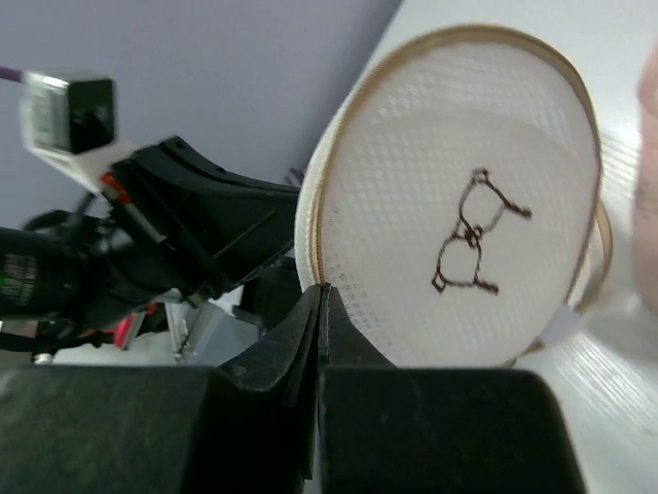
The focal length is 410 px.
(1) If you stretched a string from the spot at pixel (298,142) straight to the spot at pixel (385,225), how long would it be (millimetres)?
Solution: 580 mm.
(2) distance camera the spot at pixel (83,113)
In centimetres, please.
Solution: 21.8 cm.
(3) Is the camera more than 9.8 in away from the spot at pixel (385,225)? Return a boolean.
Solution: False
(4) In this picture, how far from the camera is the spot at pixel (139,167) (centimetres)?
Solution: 22.4 cm.
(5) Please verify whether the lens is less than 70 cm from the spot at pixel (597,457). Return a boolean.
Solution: True
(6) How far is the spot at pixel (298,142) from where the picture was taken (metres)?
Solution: 0.701 m.
